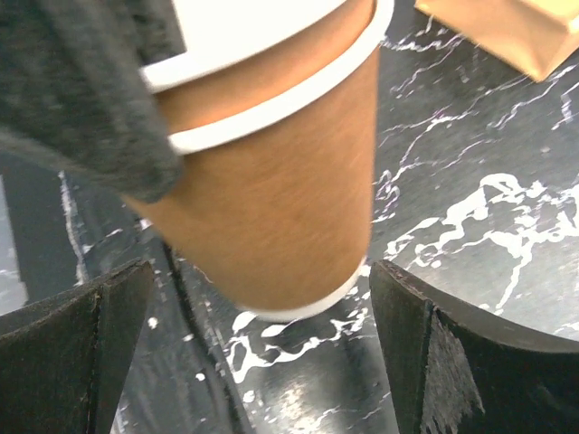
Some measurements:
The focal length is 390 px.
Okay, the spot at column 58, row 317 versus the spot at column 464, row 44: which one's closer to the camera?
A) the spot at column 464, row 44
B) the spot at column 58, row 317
B
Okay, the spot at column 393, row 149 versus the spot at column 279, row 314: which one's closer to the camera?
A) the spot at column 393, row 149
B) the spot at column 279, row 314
B
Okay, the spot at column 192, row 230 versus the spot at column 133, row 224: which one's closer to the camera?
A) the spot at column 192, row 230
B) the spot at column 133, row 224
A
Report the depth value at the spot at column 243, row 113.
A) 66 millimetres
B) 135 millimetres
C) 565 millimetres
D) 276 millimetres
A
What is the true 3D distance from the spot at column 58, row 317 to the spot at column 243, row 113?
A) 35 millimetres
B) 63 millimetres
B
